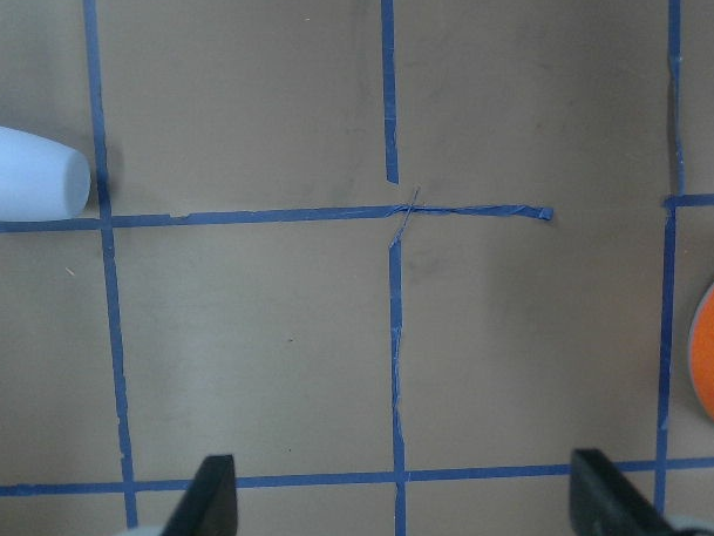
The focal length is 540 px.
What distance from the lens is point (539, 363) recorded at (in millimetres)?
483

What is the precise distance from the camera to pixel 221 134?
457 millimetres

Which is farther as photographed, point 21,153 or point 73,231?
point 73,231

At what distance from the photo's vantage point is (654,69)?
450 millimetres

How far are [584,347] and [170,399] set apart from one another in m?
0.372

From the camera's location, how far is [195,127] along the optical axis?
0.456 meters

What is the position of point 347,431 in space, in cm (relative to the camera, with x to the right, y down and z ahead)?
(-0.8, 14.7, 49.1)

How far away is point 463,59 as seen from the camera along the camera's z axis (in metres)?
0.449

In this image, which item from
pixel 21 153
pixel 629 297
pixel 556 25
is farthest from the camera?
pixel 629 297

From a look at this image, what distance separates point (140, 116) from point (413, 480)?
15.70 inches

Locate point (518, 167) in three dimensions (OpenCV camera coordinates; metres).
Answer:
(0.138, -0.086, 0.461)

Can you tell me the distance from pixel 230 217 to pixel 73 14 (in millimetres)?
207

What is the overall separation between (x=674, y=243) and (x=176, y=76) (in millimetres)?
449

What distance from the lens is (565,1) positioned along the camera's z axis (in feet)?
1.453

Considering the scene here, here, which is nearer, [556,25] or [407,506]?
[556,25]

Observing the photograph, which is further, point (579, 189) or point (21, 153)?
point (579, 189)

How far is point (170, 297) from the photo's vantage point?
0.475 meters

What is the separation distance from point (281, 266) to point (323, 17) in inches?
8.30

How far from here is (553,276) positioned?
47.3cm

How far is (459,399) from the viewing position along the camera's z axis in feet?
1.597

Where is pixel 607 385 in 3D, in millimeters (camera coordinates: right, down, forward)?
(226, 106, 485)

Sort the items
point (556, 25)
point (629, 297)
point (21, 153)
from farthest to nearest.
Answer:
point (629, 297) → point (556, 25) → point (21, 153)

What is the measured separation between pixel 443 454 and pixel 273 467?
0.508 ft
